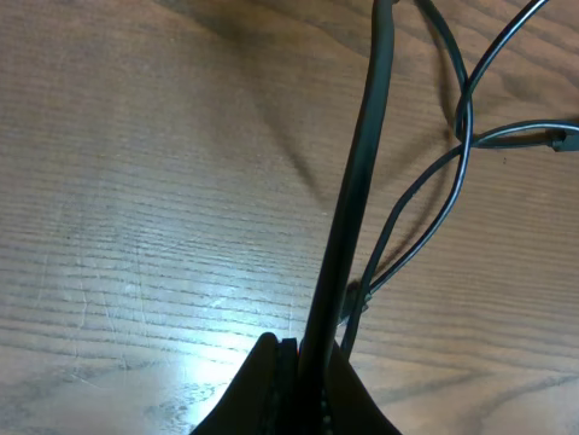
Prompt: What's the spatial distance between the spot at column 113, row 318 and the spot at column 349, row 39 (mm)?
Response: 197 mm

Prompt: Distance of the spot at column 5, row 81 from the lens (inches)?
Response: 7.2 in

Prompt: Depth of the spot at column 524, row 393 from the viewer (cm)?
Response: 27.9 cm

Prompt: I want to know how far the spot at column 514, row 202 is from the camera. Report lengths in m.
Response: 0.244 m

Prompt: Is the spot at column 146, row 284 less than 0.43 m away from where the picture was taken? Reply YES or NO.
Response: YES

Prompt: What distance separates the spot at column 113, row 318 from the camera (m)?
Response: 0.217 m

